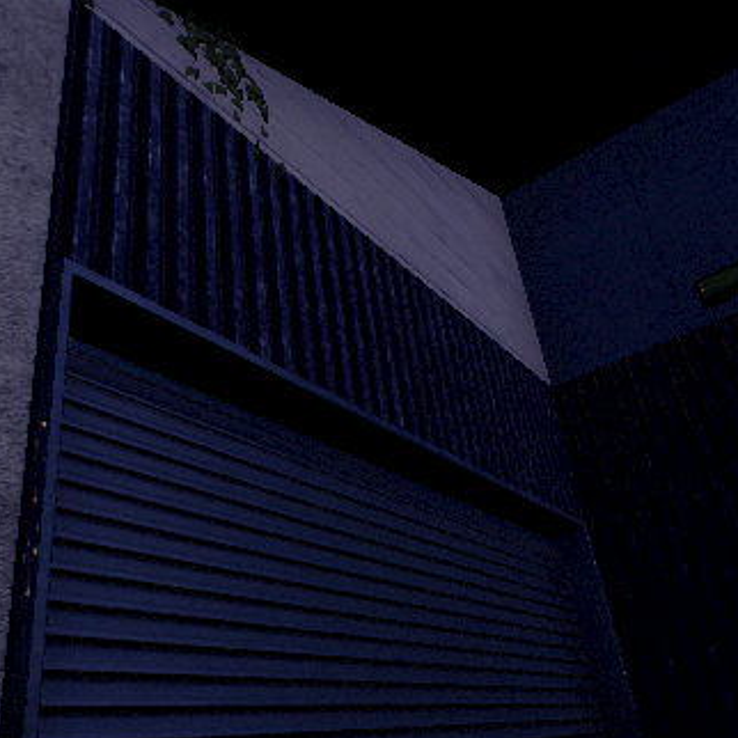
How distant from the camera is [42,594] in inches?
79.3

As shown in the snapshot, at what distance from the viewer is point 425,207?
624cm

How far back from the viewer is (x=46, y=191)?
248 cm

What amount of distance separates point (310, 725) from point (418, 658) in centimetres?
98

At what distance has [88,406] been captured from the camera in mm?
2739

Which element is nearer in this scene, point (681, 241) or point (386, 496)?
point (386, 496)

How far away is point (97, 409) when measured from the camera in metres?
2.77

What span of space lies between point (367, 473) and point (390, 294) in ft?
4.31

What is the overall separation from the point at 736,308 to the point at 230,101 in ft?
15.6

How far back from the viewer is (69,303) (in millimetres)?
2520

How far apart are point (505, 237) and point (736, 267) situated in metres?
2.44

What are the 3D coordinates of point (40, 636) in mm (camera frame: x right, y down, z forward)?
(-888, 725, 1962)

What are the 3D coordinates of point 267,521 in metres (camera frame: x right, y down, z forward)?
(-0.46, 0.70, 3.30)

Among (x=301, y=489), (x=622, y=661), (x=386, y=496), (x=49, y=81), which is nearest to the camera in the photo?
(x=49, y=81)

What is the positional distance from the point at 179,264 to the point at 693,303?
205 inches

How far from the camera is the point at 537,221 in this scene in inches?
320

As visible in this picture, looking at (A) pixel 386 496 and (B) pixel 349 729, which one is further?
(A) pixel 386 496

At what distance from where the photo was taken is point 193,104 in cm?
384

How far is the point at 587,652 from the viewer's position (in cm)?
585

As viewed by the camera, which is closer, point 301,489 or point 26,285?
point 26,285

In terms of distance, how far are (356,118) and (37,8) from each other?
10.4 feet

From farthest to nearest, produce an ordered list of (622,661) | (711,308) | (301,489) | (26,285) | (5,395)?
1. (711,308)
2. (622,661)
3. (301,489)
4. (26,285)
5. (5,395)

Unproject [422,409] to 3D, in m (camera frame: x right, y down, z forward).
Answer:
(0.35, 0.26, 4.67)
